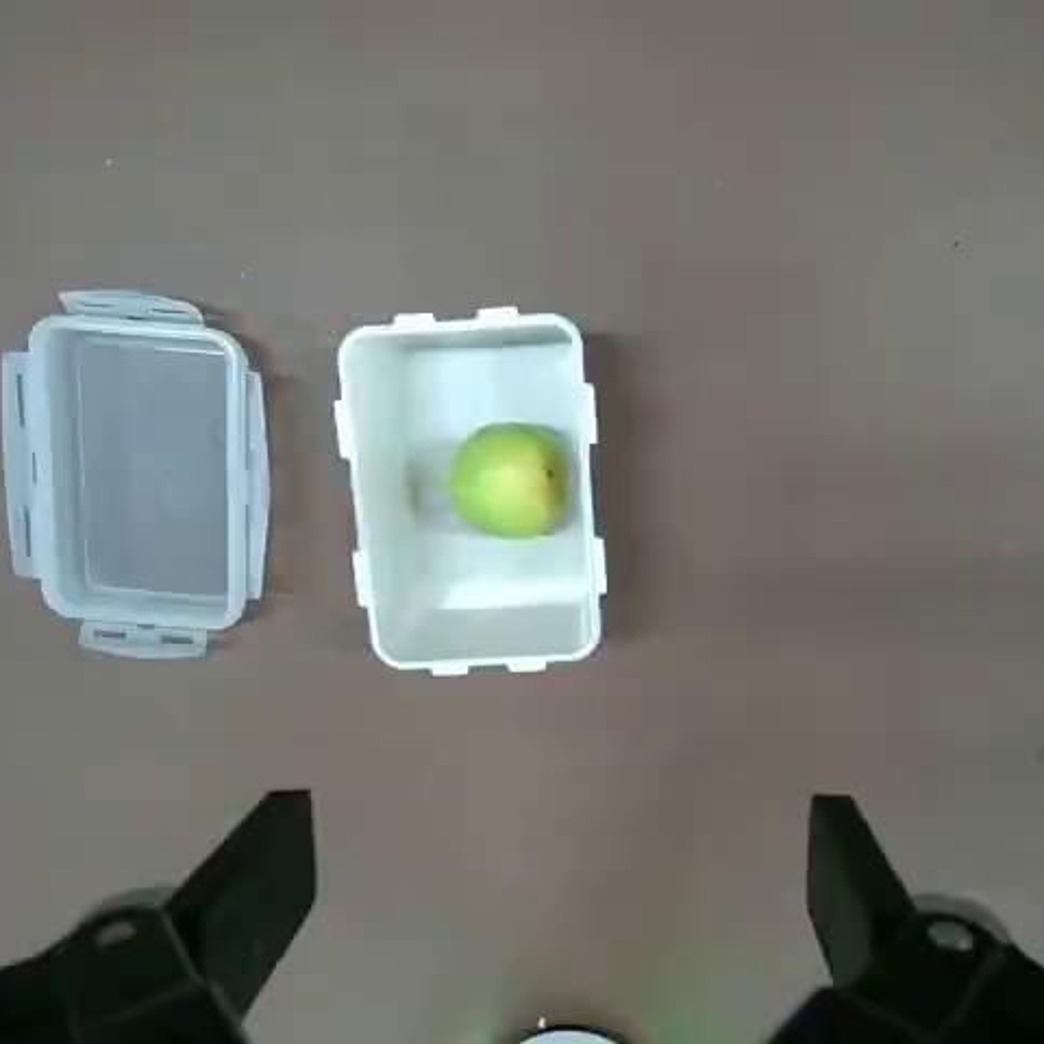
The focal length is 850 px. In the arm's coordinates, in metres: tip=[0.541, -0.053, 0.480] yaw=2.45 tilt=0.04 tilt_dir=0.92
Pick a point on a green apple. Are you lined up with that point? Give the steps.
Green apple: pixel (505, 481)
Going straight down, the gripper lands at: (609, 496)
Gap right in the image: about -0.069 m
Gap up in the image: about 0.019 m
Image right, in the arm's axes = (cos(yaw), sin(yaw)) = (cos(2.45), sin(2.45)) = (-0.770, 0.638)
Image up, in the arm's axes = (-sin(yaw), cos(yaw)) = (-0.638, -0.770)
Move = gap right * image right + gap up * image up = -0.069 * (-0.770, 0.638) + 0.019 * (-0.638, -0.770) = (0.041, -0.059) m
Goal = tip + move = (0.541, -0.053) + (0.041, -0.059) = (0.582, -0.112) m
Length of the move = sqrt(0.041^2 + (-0.059)^2) = 0.072 m
Lined up (within 0.02 m)? 0.072 >= 0.02, so no
